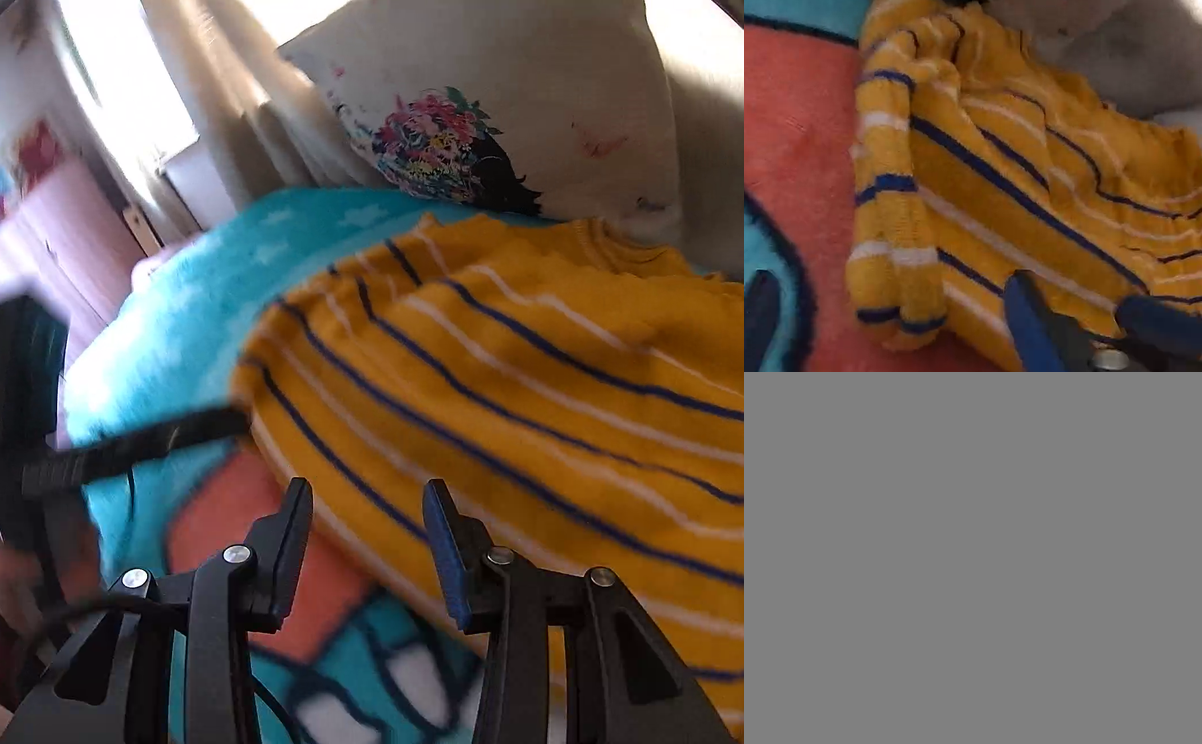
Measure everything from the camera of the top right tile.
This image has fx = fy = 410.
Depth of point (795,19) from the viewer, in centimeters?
That's 19 centimeters.
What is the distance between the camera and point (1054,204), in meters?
I'd estimate 0.22 meters.
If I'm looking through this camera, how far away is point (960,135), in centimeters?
Maybe 16 centimeters.
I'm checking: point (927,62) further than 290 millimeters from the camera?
No.
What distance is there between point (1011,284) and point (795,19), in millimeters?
That's roughly 178 millimeters.
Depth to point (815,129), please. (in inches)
It's 7 inches away.
